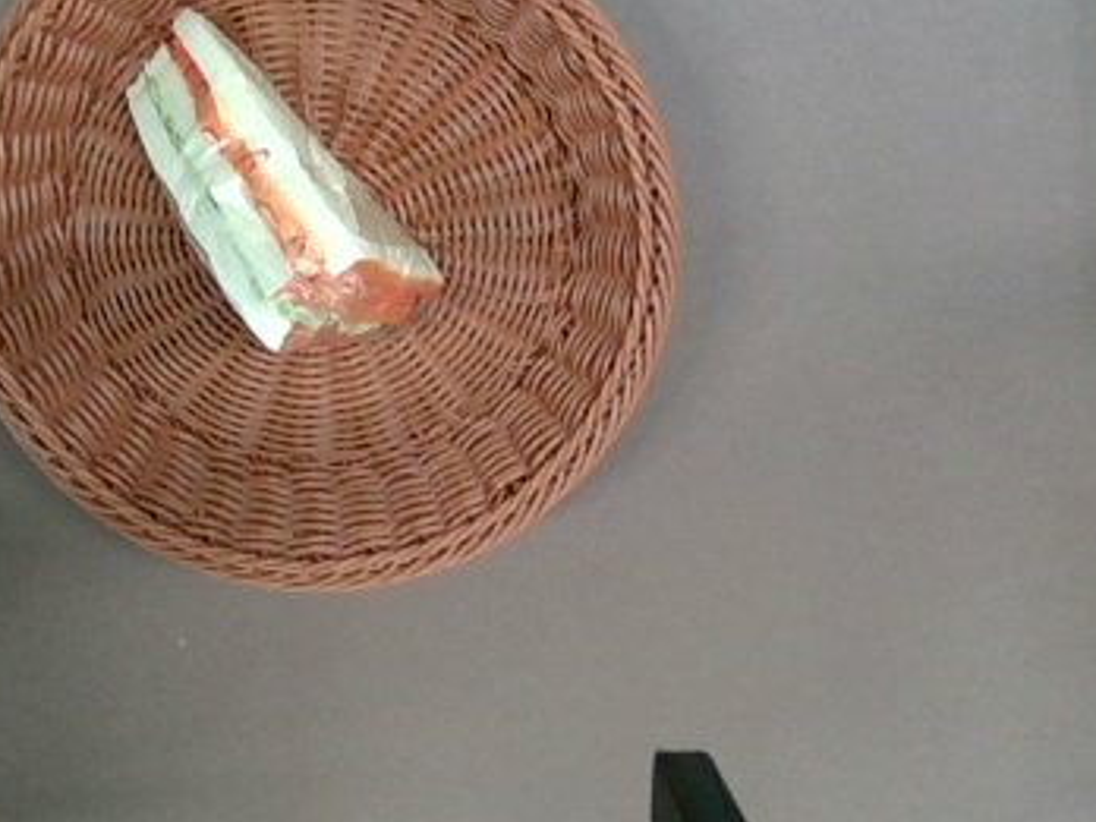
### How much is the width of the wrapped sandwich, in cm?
approx. 6.2cm

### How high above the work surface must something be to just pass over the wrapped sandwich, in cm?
approx. 12.2cm

